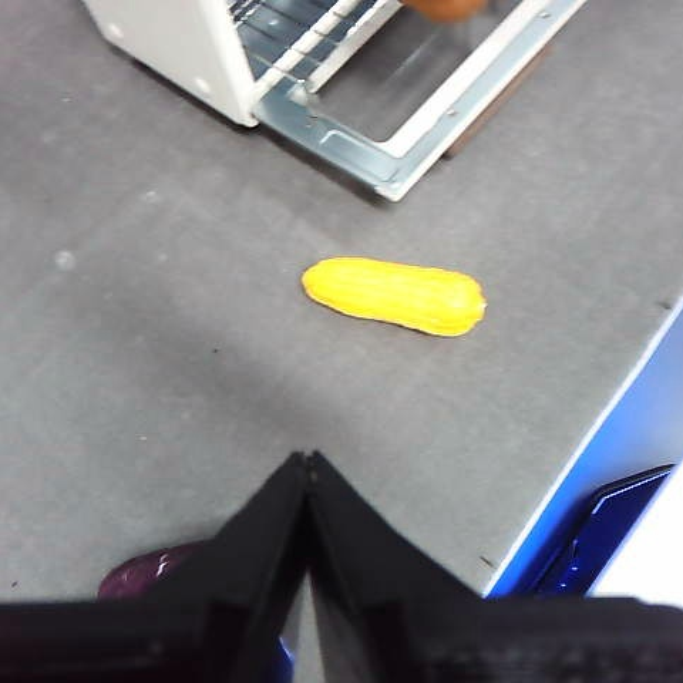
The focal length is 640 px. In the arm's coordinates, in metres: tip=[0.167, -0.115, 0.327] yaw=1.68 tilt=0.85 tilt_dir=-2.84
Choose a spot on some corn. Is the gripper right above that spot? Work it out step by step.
Corn: at (438, 302)
Where the gripper would land: (420, 617)
Error right in the image ~ 0.032 m
Error up in the image ~ 0.195 m
Image right, in the arm's axes = (cos(yaw), sin(yaw)) = (cos(1.68), sin(1.68)) = (-0.109, 0.994)
Image up, in the arm's axes = (-sin(yaw), cos(yaw)) = (-0.994, -0.109)
Move = error right * image right + error up * image up = 0.032 * (-0.109, 0.994) + 0.195 * (-0.994, -0.109) = (-0.197, 0.011) m
Target = tip + move = (0.167, -0.115) + (-0.197, 0.011) = (-0.030, -0.104) m
Distance to move = sqrt((-0.197)**2 + 0.011**2) = 0.197 m
Lined up (within 0.02 m)? 0.197 >= 0.02, so no
